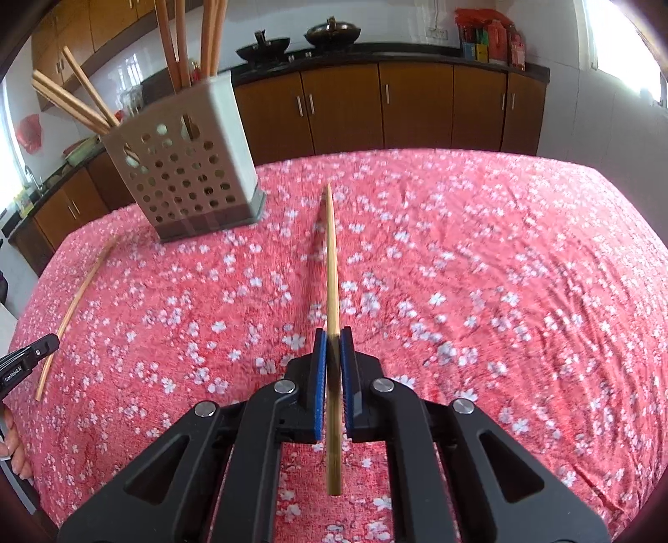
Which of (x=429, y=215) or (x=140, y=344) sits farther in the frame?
(x=429, y=215)

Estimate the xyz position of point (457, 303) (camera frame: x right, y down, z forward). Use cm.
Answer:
(8.0, 2.1, 15.1)

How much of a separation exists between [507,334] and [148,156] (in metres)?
0.31

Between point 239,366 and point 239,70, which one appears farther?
point 239,70

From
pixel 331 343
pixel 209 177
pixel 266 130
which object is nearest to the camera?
pixel 331 343

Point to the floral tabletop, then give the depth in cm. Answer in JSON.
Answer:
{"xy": [501, 271], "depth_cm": 16.3}

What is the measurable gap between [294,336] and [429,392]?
0.09 metres

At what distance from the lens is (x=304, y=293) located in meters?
0.17

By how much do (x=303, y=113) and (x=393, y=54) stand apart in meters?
0.58

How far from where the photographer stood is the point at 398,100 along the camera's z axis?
107.9 cm

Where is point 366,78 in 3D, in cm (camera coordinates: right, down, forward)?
(16.0, -93.7, 98.8)

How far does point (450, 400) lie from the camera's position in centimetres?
11.2

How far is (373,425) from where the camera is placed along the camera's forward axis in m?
0.07

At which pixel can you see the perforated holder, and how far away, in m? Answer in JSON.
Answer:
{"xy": [184, 167], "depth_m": 0.185}

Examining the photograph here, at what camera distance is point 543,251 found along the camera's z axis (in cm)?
17.0

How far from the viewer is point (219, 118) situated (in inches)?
6.28

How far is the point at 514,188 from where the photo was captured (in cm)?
24.0

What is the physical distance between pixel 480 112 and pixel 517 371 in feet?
5.16

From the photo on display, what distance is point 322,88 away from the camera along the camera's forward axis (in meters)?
1.02
